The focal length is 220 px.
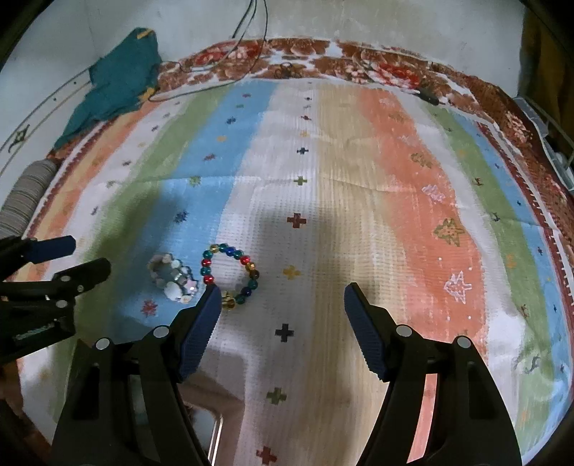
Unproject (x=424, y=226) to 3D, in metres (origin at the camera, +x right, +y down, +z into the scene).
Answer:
(0.163, -0.010, 0.225)

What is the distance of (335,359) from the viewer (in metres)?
0.159

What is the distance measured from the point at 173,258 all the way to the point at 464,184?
433 mm

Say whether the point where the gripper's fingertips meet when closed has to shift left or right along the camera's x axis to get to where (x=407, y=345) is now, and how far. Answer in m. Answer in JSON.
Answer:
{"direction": "right", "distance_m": 0.042}

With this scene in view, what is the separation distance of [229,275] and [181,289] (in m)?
0.054

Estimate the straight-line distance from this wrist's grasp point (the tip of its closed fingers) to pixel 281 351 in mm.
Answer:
72

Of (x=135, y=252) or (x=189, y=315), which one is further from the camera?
(x=135, y=252)

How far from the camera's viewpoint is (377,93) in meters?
0.441

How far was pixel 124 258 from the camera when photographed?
219 mm

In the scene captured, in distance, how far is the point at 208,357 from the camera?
0.544 ft

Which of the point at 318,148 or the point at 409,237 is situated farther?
the point at 318,148

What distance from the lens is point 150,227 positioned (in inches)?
9.65

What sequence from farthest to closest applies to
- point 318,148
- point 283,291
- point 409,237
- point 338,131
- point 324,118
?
1. point 324,118
2. point 338,131
3. point 318,148
4. point 409,237
5. point 283,291

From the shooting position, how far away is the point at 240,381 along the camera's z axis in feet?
0.501

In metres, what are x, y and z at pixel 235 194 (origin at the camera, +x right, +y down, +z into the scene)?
(-0.061, -0.048, 0.261)

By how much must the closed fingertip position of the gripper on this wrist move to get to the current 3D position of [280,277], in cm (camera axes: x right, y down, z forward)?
(-0.7, 0.4, 7.4)

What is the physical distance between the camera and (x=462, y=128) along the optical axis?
380 mm

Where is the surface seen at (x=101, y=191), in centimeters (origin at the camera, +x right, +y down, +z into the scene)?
(-33.4, -7.8, 28.9)

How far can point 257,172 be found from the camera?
281mm

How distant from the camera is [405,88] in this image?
475mm

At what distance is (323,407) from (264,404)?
0.048 metres

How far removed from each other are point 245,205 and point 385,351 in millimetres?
216

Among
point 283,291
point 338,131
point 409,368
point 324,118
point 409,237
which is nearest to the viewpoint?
point 409,368

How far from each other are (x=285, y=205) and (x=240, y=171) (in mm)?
89

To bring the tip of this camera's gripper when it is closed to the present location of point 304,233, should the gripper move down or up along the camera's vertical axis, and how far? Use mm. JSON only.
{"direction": "up", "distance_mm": 37}

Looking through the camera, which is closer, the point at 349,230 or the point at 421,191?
the point at 349,230

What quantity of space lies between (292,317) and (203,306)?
0.357 ft
